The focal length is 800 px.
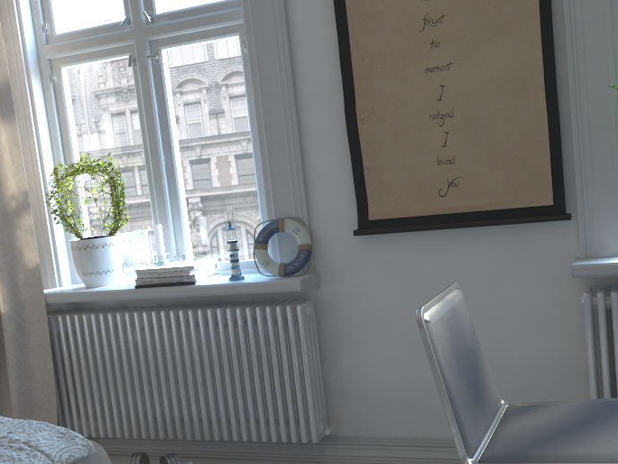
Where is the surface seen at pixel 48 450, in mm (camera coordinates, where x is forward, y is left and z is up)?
(1861, 604, -506)

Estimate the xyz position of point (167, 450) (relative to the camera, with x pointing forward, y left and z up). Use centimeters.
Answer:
(344, 61, -94)

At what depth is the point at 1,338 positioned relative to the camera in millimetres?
3493

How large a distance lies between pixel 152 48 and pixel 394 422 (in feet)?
5.99

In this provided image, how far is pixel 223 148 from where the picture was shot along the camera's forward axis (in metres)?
3.36

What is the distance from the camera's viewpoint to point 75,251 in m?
3.42

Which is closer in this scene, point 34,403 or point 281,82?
point 281,82

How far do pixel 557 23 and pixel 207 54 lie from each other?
1.41 m

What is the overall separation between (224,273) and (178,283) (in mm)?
254

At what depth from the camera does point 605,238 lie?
2.67 metres

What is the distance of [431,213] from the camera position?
9.44 ft

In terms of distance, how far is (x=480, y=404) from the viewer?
6.54ft

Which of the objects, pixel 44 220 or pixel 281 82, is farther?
pixel 44 220

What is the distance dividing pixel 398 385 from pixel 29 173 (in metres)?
1.87

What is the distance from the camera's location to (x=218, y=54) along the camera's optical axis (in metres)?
3.32

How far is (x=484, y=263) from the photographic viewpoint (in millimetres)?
2857

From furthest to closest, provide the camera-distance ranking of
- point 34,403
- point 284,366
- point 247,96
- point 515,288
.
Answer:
1. point 34,403
2. point 247,96
3. point 284,366
4. point 515,288

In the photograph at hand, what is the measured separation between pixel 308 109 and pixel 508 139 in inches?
30.4

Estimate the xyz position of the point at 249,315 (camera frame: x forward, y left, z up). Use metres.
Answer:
(3.09, 0.23, -0.32)

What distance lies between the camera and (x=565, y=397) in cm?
279

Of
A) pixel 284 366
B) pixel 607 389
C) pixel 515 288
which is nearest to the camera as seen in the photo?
pixel 607 389

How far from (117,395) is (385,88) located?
172cm

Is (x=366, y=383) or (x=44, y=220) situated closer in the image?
(x=366, y=383)
